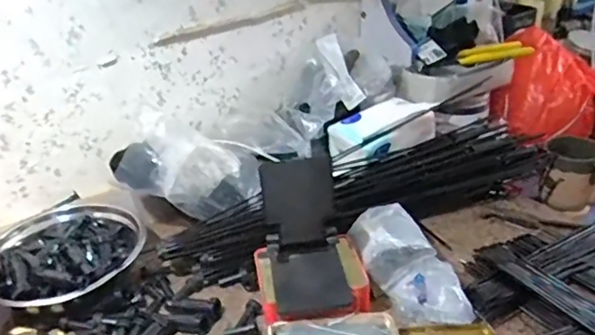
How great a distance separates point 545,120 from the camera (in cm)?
99.7

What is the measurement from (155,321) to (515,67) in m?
0.74

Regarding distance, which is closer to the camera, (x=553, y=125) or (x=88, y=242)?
(x=88, y=242)

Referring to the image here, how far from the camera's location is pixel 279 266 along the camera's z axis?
2.040 feet

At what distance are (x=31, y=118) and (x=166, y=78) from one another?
0.20 metres

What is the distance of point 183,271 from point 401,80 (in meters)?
0.48

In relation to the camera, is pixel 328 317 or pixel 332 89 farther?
pixel 332 89

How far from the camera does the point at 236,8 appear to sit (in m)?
0.87

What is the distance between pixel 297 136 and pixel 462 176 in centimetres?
25.5

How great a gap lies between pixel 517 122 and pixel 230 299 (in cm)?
64.8

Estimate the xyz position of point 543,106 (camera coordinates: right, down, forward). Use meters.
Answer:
(0.434, -0.107, 0.978)

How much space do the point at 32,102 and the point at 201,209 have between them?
26.5cm

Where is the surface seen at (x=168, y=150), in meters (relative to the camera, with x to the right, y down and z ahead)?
(-0.174, -0.022, 0.740)

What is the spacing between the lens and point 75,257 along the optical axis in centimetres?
65.2

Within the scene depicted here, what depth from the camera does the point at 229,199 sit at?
778 mm

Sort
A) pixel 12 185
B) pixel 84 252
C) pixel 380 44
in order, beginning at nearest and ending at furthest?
pixel 84 252
pixel 12 185
pixel 380 44

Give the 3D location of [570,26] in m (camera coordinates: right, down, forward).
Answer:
(0.620, -0.320, 1.262)

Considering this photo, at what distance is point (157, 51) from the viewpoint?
811 millimetres

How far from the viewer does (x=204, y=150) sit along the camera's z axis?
770mm

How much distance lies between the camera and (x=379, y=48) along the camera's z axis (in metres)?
0.98

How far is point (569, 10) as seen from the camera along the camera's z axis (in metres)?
1.25

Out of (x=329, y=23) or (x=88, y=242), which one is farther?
(x=329, y=23)

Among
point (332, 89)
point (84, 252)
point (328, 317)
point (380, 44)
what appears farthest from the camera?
point (380, 44)
